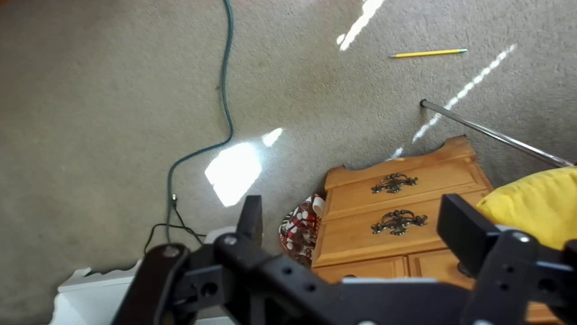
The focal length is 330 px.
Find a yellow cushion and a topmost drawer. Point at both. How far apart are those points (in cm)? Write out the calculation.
Yellow cushion: pixel (532, 204), depth ≈ 43.5 cm
Topmost drawer: pixel (445, 169), depth ≈ 73.9 cm
Difference in the image plane ≈ 5.0 cm
Depth difference = 73.9 − 43.5 = 30.4 cm
Distance = √(difference in the image plane² + depth difference²) = √(5.0² + 30.4²) = 30.8 cm
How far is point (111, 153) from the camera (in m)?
1.136
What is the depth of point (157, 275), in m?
0.096
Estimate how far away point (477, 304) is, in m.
0.076
